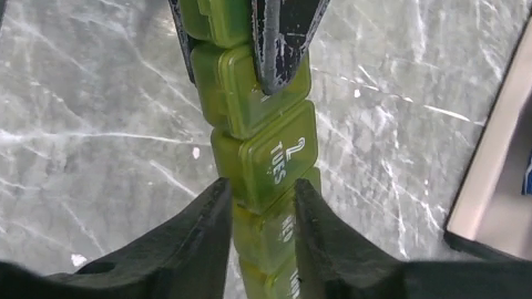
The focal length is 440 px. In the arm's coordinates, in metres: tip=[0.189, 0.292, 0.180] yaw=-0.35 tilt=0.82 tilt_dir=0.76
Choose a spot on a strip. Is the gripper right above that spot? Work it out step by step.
Strip: pixel (248, 83)
Going straight down, the gripper lands at: (261, 189)
Offset right in the image ≈ -0.009 m
Offset up in the image ≈ 0.036 m
Image right, in the arm's axes = (cos(yaw), sin(yaw)) = (cos(-0.35), sin(-0.35)) = (0.939, -0.343)
Image up, in the arm's axes = (-sin(yaw), cos(yaw)) = (0.343, 0.939)
Move = offset right × image right + offset up × image up = -0.009 × (0.939, -0.343) + 0.036 × (0.343, 0.939) = (0.004, 0.037) m
Goal = tip + move = (0.189, 0.292) + (0.004, 0.037) = (0.193, 0.329) m
Length of the move = √(0.004² + 0.037²) = 0.037 m
Lined up (within 0.02 m)? 0.037 ≥ 0.02, so no
